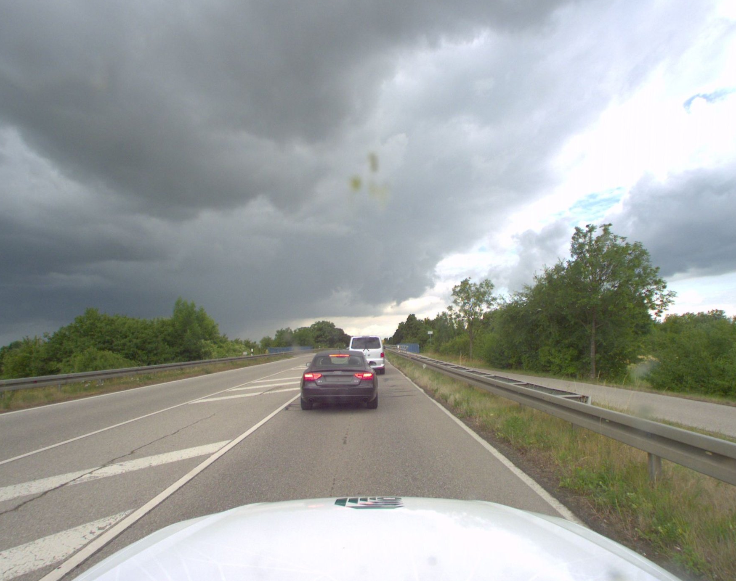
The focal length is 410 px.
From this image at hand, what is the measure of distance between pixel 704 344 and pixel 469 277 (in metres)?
21.1

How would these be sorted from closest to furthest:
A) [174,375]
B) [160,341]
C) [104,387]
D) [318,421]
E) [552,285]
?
[318,421]
[104,387]
[552,285]
[174,375]
[160,341]

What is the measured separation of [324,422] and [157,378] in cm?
1334

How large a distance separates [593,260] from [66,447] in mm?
15973

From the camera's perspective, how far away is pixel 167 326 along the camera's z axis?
98.6ft

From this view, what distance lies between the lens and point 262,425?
7.58 metres

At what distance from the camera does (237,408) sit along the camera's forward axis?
381 inches

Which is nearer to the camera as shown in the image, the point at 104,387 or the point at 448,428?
the point at 448,428

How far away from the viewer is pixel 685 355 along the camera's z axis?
12355 millimetres

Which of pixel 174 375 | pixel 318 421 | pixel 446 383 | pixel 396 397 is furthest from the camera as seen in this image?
pixel 174 375

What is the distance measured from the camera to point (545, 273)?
18272 mm

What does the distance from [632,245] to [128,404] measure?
670 inches

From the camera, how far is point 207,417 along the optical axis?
8.61m

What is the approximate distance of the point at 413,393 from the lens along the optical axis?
40.6 feet

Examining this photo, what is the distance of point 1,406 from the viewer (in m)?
9.86

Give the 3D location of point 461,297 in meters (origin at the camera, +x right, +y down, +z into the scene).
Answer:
(6.79, 0.59, 30.09)

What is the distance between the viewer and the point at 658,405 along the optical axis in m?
9.24

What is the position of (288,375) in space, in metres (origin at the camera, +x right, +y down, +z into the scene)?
(-4.21, 4.41, 20.97)

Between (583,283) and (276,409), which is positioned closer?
(276,409)

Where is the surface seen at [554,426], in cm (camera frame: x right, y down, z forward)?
(274, 198, 585)

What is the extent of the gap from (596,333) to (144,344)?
86.5ft

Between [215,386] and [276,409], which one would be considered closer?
[276,409]

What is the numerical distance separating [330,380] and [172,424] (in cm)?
330
